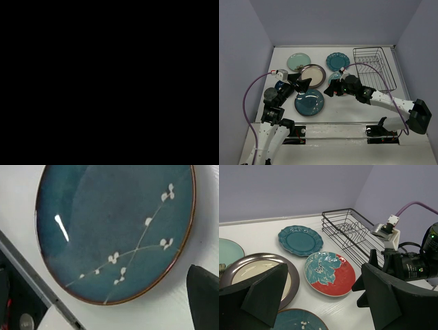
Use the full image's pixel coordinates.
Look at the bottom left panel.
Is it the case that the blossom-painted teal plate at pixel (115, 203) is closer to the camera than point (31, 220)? Yes.
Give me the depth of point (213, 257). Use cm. Approximately 29.9 cm.
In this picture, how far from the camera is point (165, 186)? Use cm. Approximately 32.2 cm.
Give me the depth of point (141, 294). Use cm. Approximately 31.1 cm.
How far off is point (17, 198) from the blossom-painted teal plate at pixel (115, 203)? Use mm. Approximately 190 mm.
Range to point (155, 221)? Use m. Approximately 0.329 m.
